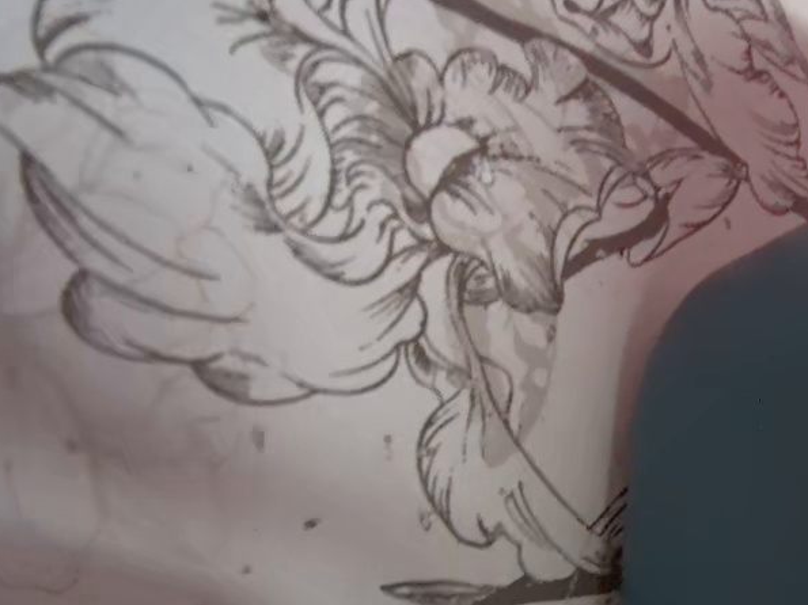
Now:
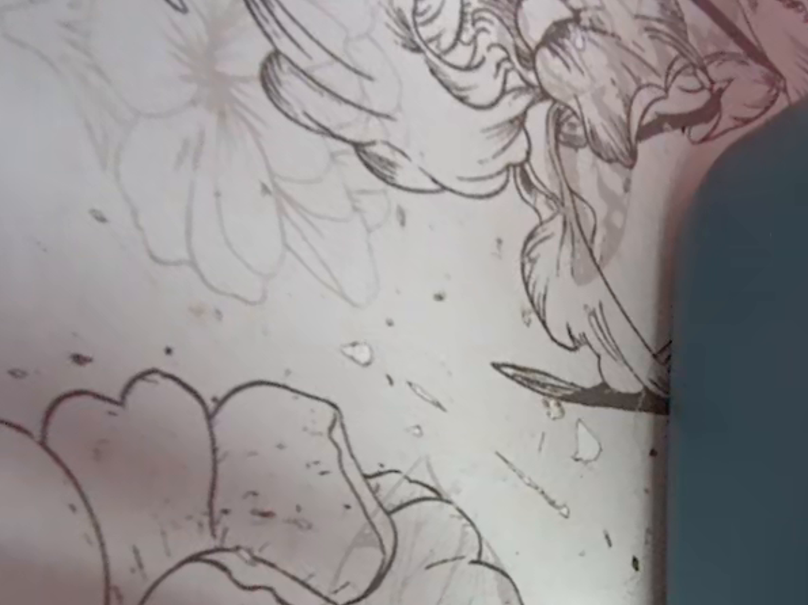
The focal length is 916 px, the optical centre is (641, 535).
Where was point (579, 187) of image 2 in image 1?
[490, 351]
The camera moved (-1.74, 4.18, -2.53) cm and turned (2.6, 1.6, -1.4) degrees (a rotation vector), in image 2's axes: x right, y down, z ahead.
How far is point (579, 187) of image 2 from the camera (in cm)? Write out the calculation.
Match in image 1: (490, 351)
Lens distortion: small, but non-square pixels can throw off triangulation
Depth by eye: about 18.1 cm
